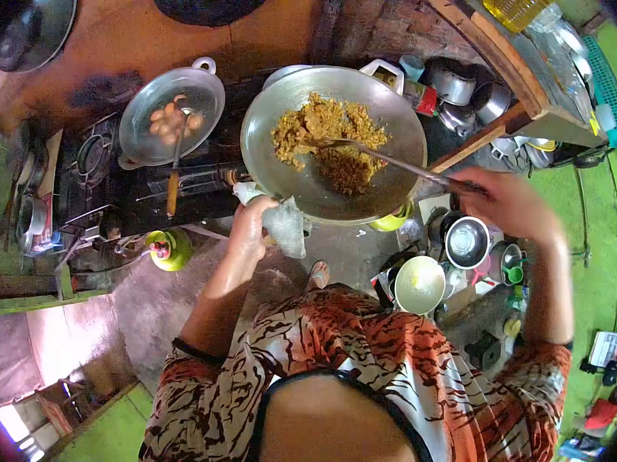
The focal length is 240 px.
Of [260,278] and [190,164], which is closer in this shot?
[190,164]

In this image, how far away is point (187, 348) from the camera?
0.318 meters

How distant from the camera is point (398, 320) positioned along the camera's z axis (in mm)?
253

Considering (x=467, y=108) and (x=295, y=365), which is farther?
(x=467, y=108)

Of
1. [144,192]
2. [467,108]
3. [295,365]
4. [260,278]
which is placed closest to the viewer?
[295,365]

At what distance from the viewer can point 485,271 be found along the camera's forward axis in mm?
1515

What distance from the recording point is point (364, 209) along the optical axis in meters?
0.498

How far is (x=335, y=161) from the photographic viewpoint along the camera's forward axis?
53.0 centimetres

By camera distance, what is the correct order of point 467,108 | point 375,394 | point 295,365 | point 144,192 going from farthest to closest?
point 467,108, point 144,192, point 295,365, point 375,394

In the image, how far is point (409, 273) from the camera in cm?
130.9

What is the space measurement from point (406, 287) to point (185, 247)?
133.5 cm

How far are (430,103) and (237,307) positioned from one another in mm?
923

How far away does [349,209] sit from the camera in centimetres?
49.6

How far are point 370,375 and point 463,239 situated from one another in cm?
146.3

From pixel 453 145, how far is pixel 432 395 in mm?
1123

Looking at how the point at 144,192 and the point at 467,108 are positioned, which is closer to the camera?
the point at 144,192

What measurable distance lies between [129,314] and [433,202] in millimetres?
2289

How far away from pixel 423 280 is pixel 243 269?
126.0 cm

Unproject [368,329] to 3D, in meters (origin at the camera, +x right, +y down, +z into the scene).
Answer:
(0.070, 0.117, 0.258)

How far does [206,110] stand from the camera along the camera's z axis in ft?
1.997

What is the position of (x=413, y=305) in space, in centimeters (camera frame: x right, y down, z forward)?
(65.1, 47.2, 133.2)

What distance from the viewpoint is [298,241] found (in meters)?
0.369

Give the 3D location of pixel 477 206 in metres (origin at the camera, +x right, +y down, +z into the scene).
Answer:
(0.219, -0.030, 0.250)
